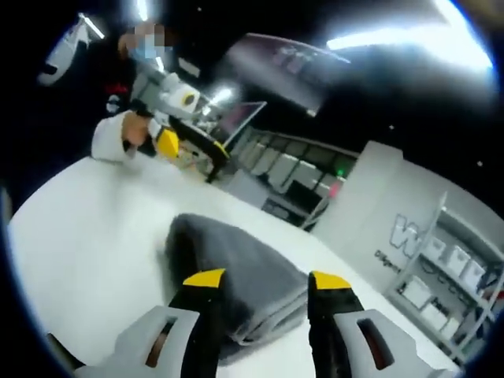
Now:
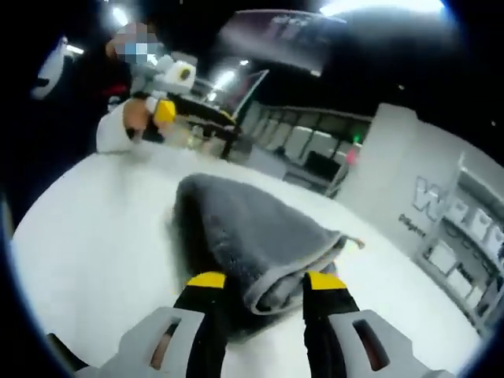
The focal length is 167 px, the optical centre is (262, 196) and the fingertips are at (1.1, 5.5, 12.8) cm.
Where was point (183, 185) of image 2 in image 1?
[177, 221]
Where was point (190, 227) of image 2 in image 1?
[181, 263]
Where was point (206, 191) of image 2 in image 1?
[201, 235]
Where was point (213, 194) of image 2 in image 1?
[207, 239]
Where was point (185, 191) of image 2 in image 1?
[179, 228]
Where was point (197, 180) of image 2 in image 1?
[190, 220]
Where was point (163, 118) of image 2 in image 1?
[165, 150]
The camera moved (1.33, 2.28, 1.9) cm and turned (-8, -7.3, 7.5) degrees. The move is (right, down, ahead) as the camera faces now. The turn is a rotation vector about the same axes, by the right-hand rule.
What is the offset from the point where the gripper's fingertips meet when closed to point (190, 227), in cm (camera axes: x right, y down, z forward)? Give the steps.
Same point in image 1: (181, 263)
Lens distortion: too large to triangulate
Depth by eye ≈ 17.2 cm
Right of the camera ≈ -8.1 cm
Down from the camera ≈ 3.4 cm
Offset = (right, down, depth) - fingertips = (-8.1, 3.4, 17.2) - (1.1, 5.5, 12.8) = (-9.2, -2.1, 4.4) cm
Between the fingers? no
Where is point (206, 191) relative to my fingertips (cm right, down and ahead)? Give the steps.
Same point in image 1: (201, 235)
Lens distortion: too large to triangulate
Depth by eye ≈ 15.1 cm
Right of the camera ≈ -5.3 cm
Down from the camera ≈ -0.4 cm
Offset = (right, down, depth) - fingertips = (-5.3, -0.4, 15.1) - (1.1, 5.5, 12.8) = (-6.4, -5.9, 2.3) cm
Between the fingers? no
